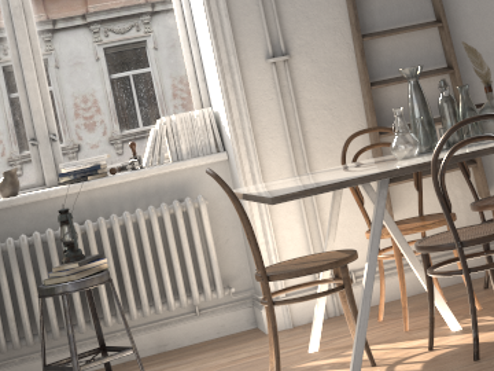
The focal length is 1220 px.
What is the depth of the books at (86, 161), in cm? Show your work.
Opposite edges: (59, 164), (108, 161)
True size ≈ 25.6 cm
Size in the image = √((108 - 59)² + (164 - 161)²) = 49 px
Distance = focal length × true size / size in the image = 1220 × 25.6 / 49 = 637.4 cm
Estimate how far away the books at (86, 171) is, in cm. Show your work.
Opposite edges: (58, 174), (108, 168)
True size ≈ 26.4 cm
Size in the image = √((108 - 58)² + (174 - 168)²) = 50 px
Distance = focal length × true size / size in the image = 1220 × 26.4 / 50 = 644.2 cm
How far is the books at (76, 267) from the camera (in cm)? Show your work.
Opposite edges: (45, 278), (107, 262)
True size ≈ 30.6 cm
Size in the image = √((107 - 45)² + (278 - 262)²) = 64 px
Distance = focal length × true size / size in the image = 1220 × 30.6 / 64 = 583.3 cm
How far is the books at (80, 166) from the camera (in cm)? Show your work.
Opposite edges: (59, 169), (106, 163)
True size ≈ 24.5 cm
Size in the image = √((106 - 59)² + (169 - 163)²) = 47 px
Distance = focal length × true size / size in the image = 1220 × 24.5 / 47 = 636.0 cm
